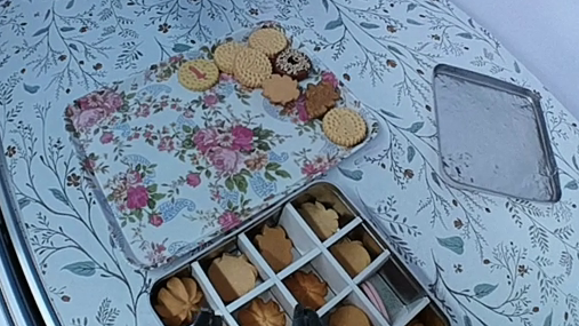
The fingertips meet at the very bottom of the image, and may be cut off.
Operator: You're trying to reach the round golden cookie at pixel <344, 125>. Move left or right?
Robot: Right
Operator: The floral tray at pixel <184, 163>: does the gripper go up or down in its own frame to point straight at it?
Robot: Down
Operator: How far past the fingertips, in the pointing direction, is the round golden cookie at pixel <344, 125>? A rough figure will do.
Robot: 31 centimeters
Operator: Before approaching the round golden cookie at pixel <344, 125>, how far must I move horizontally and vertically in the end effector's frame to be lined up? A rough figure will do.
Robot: Right: 10 centimeters, down: 9 centimeters
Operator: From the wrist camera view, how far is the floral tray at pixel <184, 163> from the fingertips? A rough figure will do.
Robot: 30 centimeters
